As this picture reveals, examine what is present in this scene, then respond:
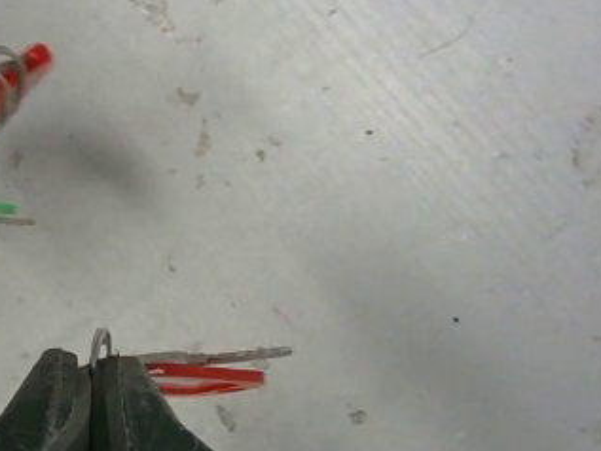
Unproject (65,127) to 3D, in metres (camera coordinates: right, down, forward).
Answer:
(-0.085, -0.036, 0.293)

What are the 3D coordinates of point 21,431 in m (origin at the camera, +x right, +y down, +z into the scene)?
(-0.033, 0.025, 0.094)

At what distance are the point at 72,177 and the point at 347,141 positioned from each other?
0.098m

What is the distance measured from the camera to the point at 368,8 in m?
0.284

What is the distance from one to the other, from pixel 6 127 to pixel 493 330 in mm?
184

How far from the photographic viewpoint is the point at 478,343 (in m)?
0.284

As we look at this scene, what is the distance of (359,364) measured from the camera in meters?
0.287

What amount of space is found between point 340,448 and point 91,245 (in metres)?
0.112

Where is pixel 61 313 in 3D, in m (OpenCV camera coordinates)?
(-0.088, 0.033, 0.295)

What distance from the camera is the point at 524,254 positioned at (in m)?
0.282

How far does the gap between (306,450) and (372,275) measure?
6.4cm

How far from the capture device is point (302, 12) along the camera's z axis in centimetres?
28.6

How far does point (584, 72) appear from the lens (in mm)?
280

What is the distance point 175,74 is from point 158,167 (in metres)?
0.033

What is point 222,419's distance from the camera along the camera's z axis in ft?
0.955

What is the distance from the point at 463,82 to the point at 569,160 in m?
0.040

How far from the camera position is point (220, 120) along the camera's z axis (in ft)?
0.947

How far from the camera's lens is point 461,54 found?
0.282 m
